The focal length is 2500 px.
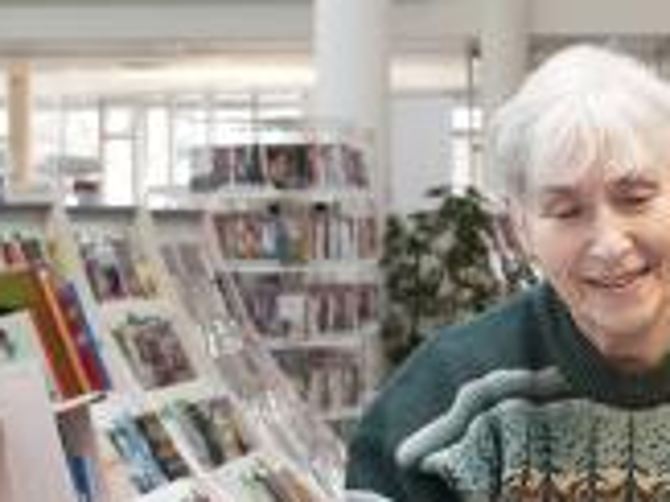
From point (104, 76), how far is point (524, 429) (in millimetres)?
23816

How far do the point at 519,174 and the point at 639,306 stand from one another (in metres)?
0.19

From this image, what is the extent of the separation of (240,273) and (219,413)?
330 centimetres

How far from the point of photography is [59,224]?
8.63m

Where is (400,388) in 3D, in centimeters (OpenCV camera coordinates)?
(7, 15, 268)

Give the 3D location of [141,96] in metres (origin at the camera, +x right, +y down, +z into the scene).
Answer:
(-2.06, -1.66, 27.52)

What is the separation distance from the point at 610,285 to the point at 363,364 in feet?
36.7

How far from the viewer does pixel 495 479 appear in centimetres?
266

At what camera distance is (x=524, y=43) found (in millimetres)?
21013

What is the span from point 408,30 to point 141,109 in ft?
21.2

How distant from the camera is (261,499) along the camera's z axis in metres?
9.11

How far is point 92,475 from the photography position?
6.82 metres

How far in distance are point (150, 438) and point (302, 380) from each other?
4670mm

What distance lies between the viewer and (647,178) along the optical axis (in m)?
2.62

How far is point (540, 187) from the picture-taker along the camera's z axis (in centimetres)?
263

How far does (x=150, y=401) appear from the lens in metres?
8.47

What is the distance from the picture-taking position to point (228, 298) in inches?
437

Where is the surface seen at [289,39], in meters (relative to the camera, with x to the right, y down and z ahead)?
(-0.38, -1.80, 21.52)
